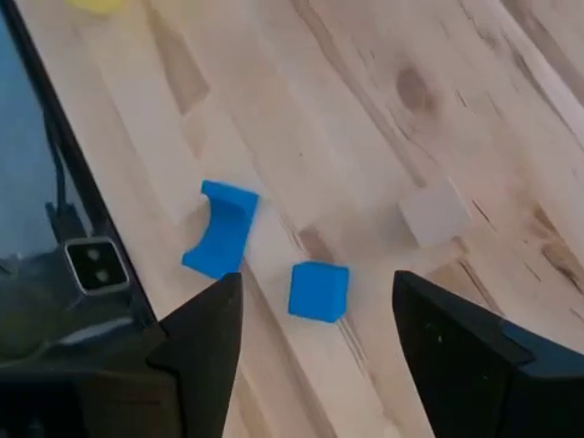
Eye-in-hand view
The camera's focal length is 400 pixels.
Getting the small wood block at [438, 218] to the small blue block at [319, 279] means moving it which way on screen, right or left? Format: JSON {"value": "left"}
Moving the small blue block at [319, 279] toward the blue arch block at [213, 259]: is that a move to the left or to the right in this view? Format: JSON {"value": "left"}
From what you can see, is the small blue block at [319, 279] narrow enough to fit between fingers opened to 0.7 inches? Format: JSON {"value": false}
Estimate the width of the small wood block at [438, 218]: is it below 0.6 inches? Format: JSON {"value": false}
